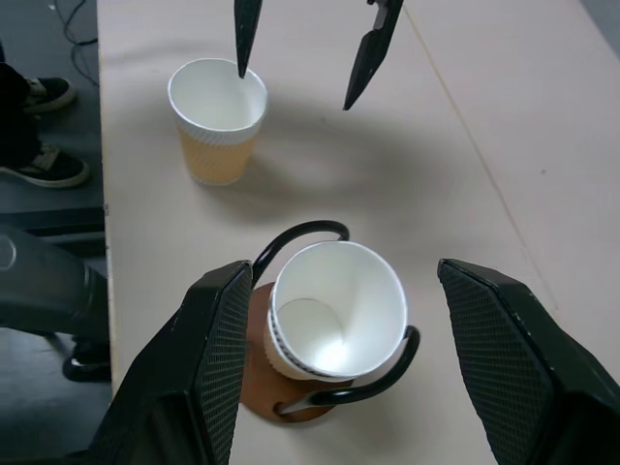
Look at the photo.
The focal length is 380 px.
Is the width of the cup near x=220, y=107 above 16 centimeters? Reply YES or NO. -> NO
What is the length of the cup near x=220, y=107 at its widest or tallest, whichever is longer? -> 9.8 centimeters
